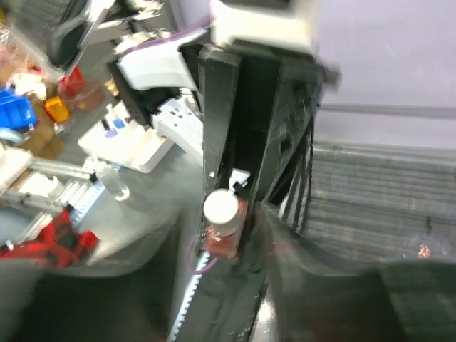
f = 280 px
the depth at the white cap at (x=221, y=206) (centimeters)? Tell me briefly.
It's 13.3 centimetres away.
